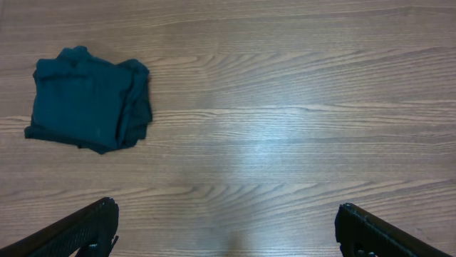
object width the garment @ [92, 114] (cm): 21.7
the garment @ [92, 114] depth (cm): 42.4
